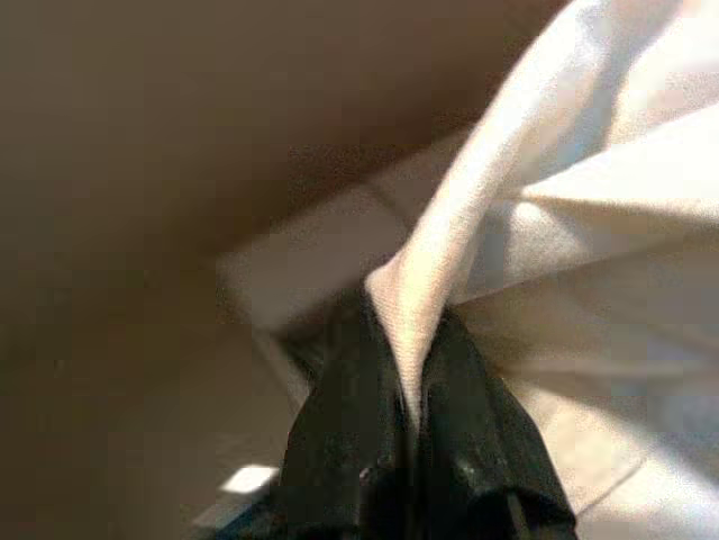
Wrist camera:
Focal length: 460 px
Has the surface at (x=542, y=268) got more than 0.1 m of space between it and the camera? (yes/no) No.
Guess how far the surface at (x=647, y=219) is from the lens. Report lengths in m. 0.067
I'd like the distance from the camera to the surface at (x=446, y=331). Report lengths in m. 0.073
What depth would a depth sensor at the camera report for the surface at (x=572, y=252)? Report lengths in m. 0.074
